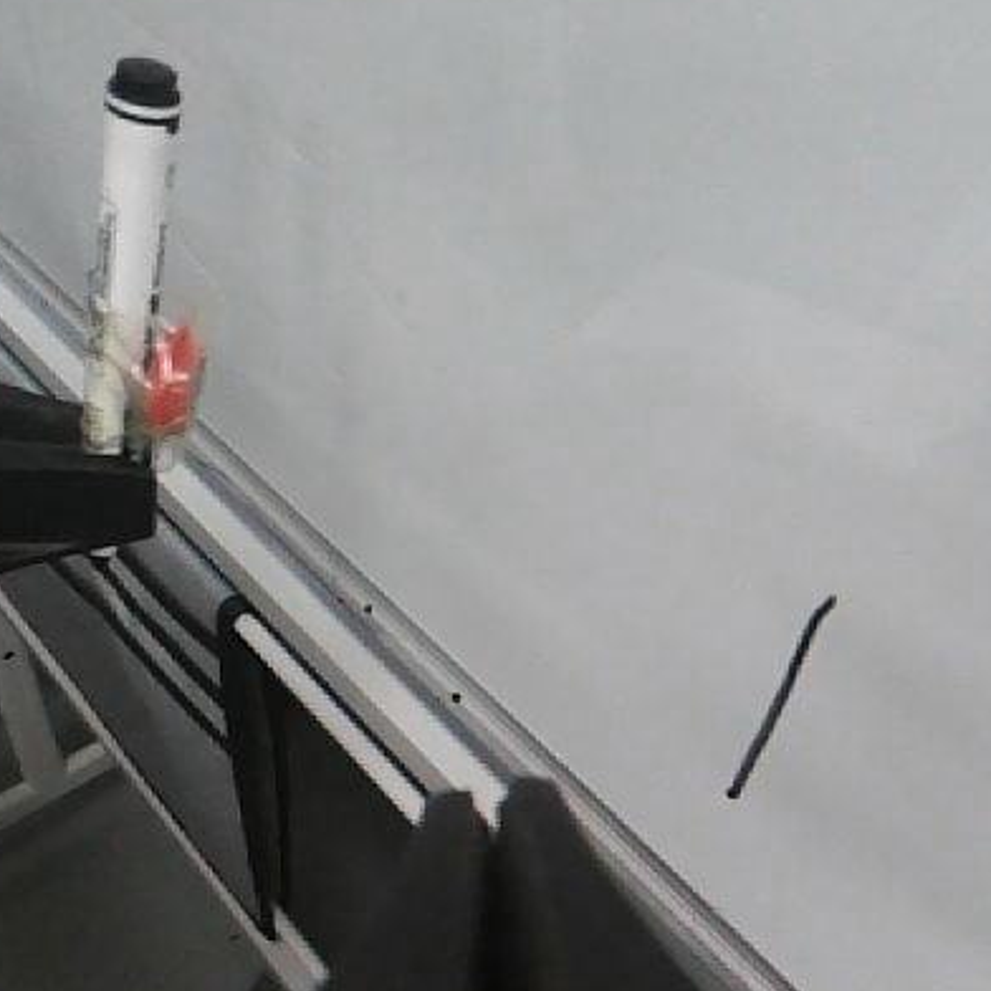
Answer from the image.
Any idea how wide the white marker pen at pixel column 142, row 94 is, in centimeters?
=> The width of the white marker pen at pixel column 142, row 94 is 1.4 cm.
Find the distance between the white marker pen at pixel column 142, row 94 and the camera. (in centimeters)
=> The white marker pen at pixel column 142, row 94 appears at a camera distance of 25.6 cm.
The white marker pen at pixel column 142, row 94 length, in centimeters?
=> A ruler laid along the white marker pen at pixel column 142, row 94 would read about 9.0 cm.
